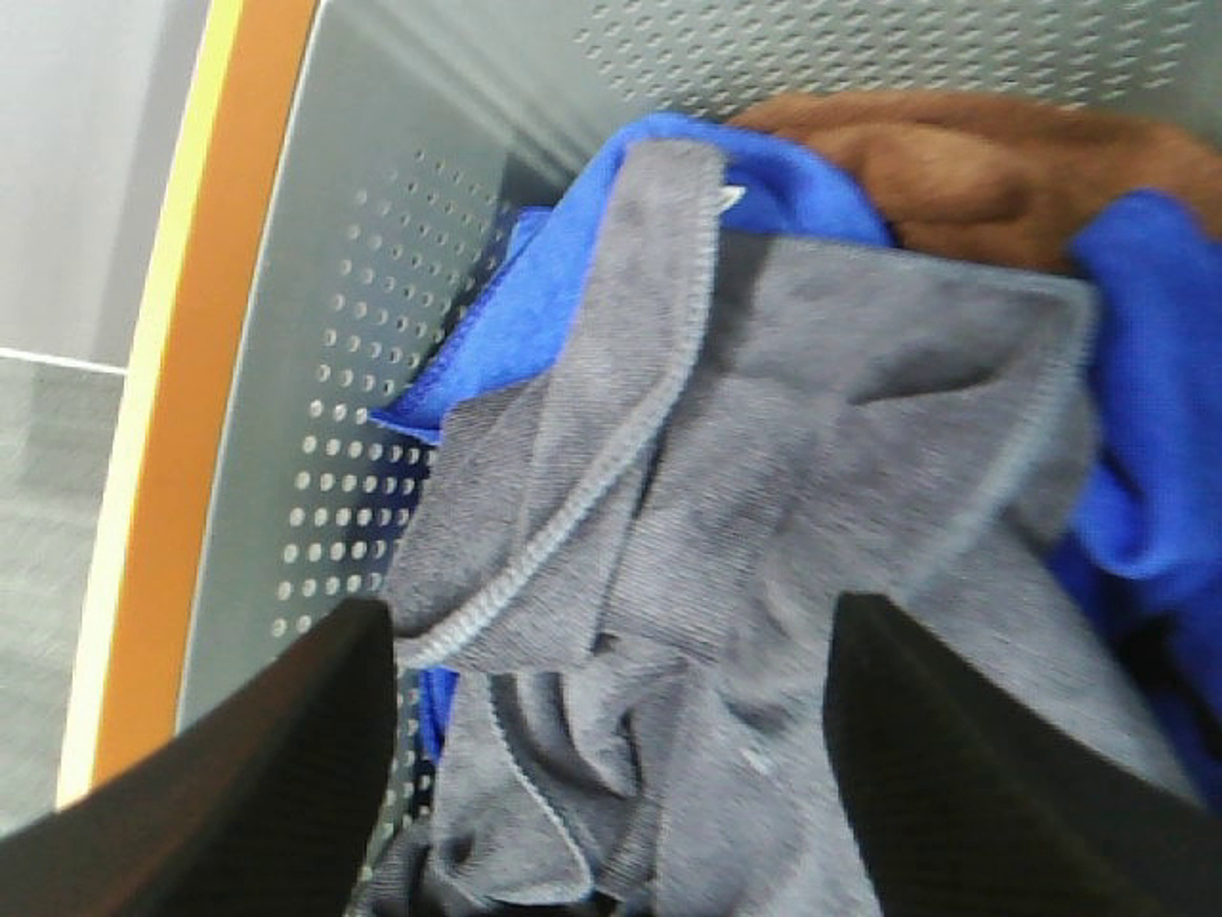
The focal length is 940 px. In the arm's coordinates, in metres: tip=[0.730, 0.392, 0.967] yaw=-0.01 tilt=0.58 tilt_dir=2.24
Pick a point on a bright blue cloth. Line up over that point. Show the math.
Bright blue cloth: pixel (1146, 381)
Spot straight below the gripper: (767, 590)
Error right in the picture ≈ 0.084 m
Error up in the picture ≈ 0.050 m
Picture right, in the arm's axes = (cos(yaw), sin(yaw)) = (cos(-0.01), sin(-0.01)) = (1.000, -0.010)
Picture up, in the arm's axes = (-sin(yaw), cos(yaw)) = (0.010, 1.000)
Move = error right × picture right + error up × picture up = 0.084 × (1.000, -0.010) + 0.050 × (0.010, 1.000) = (0.085, 0.049) m
Target = tip + move = (0.730, 0.392) + (0.085, 0.049) = (0.815, 0.441) m
Length of the move = √(0.085² + 0.049²) = 0.098 m
Lined up already (within 0.02 m)? 0.098 ≥ 0.02, so no
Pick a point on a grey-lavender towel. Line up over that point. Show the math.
Grey-lavender towel: pixel (764, 535)
Spot straight below the gripper: (767, 590)
Error right in the picture ≈ -0.004 m
Error up in the picture ≈ 0.011 m
Picture right, in the arm's axes = (cos(yaw), sin(yaw)) = (cos(-0.01), sin(-0.01)) = (1.000, -0.010)
Picture up, in the arm's axes = (-sin(yaw), cos(yaw)) = (0.010, 1.000)
Move = error right × picture right + error up × picture up = -0.004 × (1.000, -0.010) + 0.011 × (0.010, 1.000) = (-0.004, 0.011) m
Target = tip + move = (0.730, 0.392) + (-0.004, 0.011) = (0.726, 0.403) m
Length of the move = √((-0.004)² + 0.011²) = 0.012 m
Lined up already (within 0.02 m)? 0.012 < 0.02, so yes
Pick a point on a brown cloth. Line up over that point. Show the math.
Brown cloth: pixel (957, 165)
Spot straight below the gripper: (767, 590)
Error right in the picture ≈ 0.041 m
Error up in the picture ≈ 0.123 m
Picture right, in the arm's axes = (cos(yaw), sin(yaw)) = (cos(-0.01), sin(-0.01)) = (1.000, -0.010)
Picture up, in the arm's axes = (-sin(yaw), cos(yaw)) = (0.010, 1.000)
Move = error right × picture right + error up × picture up = 0.041 × (1.000, -0.010) + 0.123 × (0.010, 1.000) = (0.042, 0.123) m
Target = tip + move = (0.730, 0.392) + (0.042, 0.123) = (0.772, 0.515) m
Length of the move = √(0.042² + 0.123²) = 0.130 m
Lined up already (within 0.02 m)? 0.130 ≥ 0.02, so no
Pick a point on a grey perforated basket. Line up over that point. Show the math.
Grey perforated basket: pixel (365, 381)
Spot straight below the gripper: (767, 590)
Error right in the picture ≈ -0.124 m
Error up in the picture ≈ 0.053 m
Picture right, in the arm's axes = (cos(yaw), sin(yaw)) = (cos(-0.01), sin(-0.01)) = (1.000, -0.010)
Picture up, in the arm's axes = (-sin(yaw), cos(yaw)) = (0.010, 1.000)
Move = error right × picture right + error up × picture up = -0.124 × (1.000, -0.010) + 0.053 × (0.010, 1.000) = (-0.123, 0.054) m
Target = tip + move = (0.730, 0.392) + (-0.123, 0.054) = (0.607, 0.446) m
Length of the move = √((-0.123)² + 0.054²) = 0.134 m
Lined up already (within 0.02 m)? 0.134 ≥ 0.02, so no
